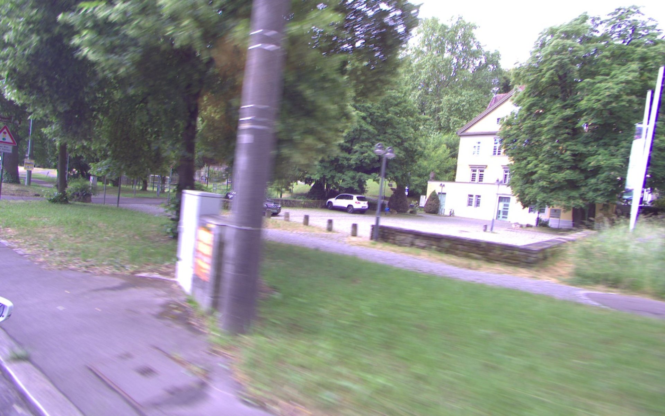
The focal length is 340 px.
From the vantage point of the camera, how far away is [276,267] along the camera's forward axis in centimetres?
661

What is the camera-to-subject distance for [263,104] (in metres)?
3.32

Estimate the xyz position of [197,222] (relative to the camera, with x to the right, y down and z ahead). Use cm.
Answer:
(-177, 6, 442)

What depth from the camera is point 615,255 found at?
10041 millimetres

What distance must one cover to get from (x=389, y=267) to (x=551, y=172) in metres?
23.6

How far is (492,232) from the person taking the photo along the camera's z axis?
77.7ft

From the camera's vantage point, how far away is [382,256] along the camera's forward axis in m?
10.4

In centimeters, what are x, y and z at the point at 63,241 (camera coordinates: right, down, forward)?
(-569, 49, 719)

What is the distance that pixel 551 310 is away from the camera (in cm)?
528

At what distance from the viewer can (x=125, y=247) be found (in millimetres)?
6996

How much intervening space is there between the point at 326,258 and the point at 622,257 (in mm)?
8357

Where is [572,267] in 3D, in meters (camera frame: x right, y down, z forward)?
(6.75, 1.38, 9.66)

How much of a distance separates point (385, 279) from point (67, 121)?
8609 mm

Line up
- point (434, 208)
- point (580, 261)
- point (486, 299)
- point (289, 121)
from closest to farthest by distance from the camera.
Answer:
point (289, 121) → point (486, 299) → point (580, 261) → point (434, 208)

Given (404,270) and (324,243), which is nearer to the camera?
(404,270)

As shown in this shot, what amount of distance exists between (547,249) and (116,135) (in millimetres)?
13615

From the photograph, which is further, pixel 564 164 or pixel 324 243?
pixel 564 164

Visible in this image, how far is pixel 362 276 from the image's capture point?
6.62m

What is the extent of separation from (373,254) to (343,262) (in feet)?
9.11

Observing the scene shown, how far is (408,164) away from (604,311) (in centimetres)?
2701

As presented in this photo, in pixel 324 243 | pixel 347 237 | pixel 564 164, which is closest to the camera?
pixel 324 243

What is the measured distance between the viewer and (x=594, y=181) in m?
24.2

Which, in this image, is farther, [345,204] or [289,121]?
[345,204]
